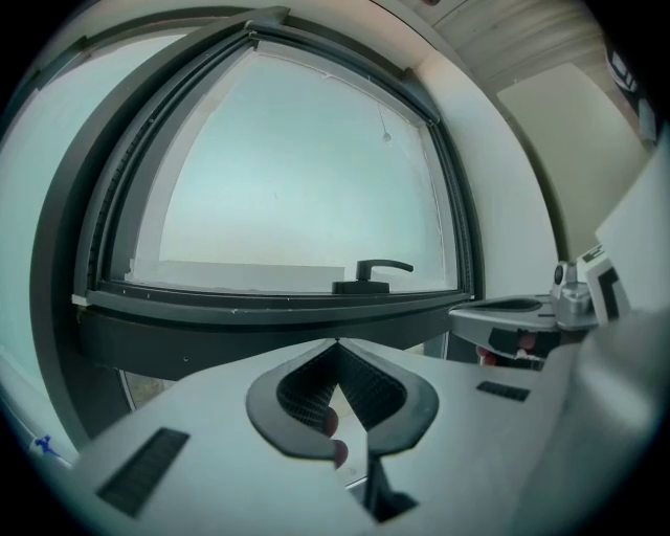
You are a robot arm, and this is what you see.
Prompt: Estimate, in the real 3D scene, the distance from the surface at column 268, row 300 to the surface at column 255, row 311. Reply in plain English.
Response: Around 24 millimetres.

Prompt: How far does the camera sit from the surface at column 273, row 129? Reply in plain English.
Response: About 258 millimetres.

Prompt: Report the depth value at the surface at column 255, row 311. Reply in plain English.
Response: Approximately 153 millimetres.

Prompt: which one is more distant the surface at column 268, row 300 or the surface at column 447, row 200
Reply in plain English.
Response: My answer is the surface at column 447, row 200.

